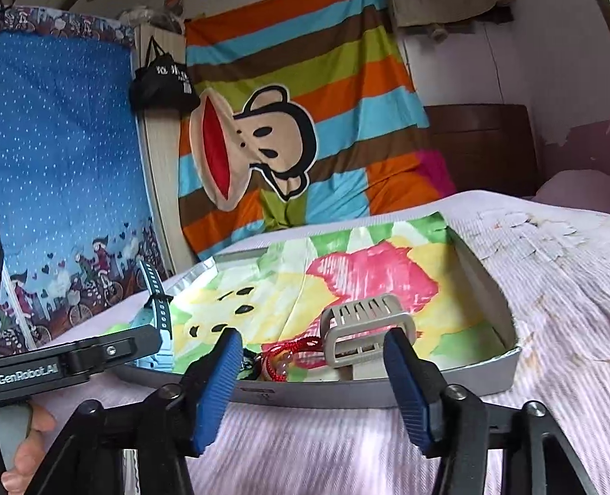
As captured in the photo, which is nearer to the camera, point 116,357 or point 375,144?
point 116,357

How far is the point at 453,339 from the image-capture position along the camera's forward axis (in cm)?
19.8

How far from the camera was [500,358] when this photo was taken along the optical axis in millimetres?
127

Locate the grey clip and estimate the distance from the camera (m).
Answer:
(368, 327), 0.171 m

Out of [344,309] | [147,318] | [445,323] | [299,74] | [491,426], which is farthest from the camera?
[299,74]

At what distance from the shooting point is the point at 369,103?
132.2 centimetres

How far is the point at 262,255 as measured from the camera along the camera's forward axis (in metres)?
0.42

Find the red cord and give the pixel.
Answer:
(290, 352)

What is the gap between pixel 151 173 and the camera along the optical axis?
1.25 metres

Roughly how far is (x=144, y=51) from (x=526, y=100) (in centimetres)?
207.4

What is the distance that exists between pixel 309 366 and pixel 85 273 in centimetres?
97.5

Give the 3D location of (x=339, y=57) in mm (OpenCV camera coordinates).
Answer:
(186, -1052, 1373)

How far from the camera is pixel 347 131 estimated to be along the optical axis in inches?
54.08

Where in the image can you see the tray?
(504,362)

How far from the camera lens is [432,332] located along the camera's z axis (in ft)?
0.70

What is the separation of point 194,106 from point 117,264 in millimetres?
903

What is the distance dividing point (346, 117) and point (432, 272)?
1.29m

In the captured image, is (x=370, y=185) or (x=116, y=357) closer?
(x=116, y=357)

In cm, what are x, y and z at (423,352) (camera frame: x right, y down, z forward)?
(8.7, 7.7, 19.4)

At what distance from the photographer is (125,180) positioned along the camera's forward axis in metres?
1.04
